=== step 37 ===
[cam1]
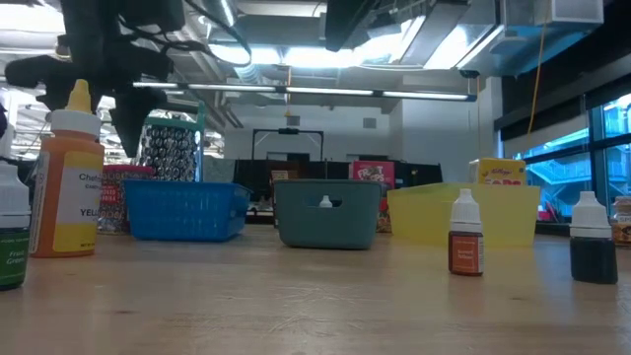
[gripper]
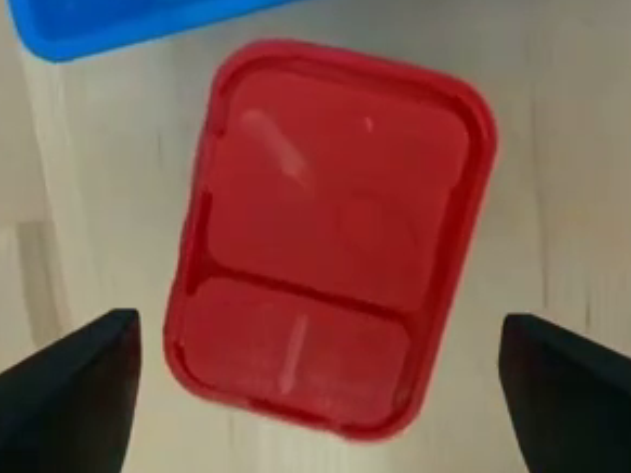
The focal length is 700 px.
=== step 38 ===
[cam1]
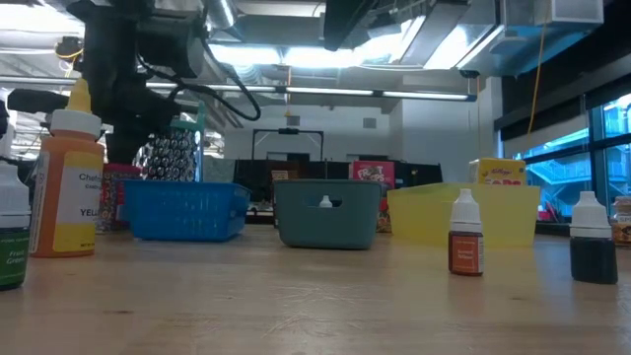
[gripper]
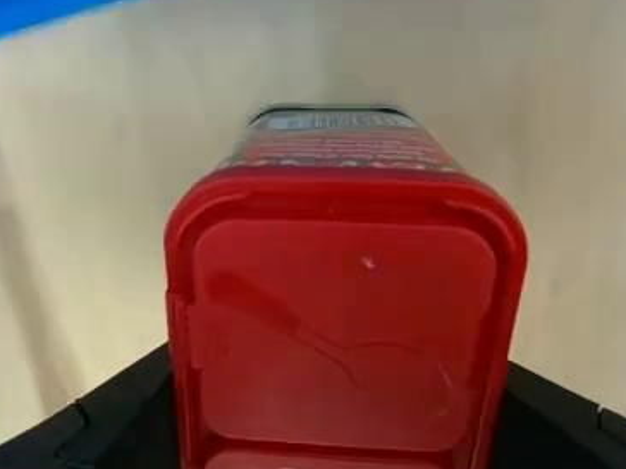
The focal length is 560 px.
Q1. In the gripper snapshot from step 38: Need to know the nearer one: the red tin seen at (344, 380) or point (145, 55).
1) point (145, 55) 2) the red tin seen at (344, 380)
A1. 2) the red tin seen at (344, 380)

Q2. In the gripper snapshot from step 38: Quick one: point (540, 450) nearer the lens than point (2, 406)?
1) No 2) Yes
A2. 2) Yes

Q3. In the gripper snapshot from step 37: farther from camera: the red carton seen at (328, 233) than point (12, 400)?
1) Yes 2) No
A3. 1) Yes

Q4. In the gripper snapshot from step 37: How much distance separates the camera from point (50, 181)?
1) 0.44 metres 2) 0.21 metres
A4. 2) 0.21 metres

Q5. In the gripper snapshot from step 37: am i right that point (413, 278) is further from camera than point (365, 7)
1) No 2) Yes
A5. 1) No

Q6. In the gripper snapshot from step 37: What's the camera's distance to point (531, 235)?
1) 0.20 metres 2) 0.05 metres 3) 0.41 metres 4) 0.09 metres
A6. 1) 0.20 metres

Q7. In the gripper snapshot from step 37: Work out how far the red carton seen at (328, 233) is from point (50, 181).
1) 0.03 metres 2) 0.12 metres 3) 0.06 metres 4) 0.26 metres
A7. 2) 0.12 metres

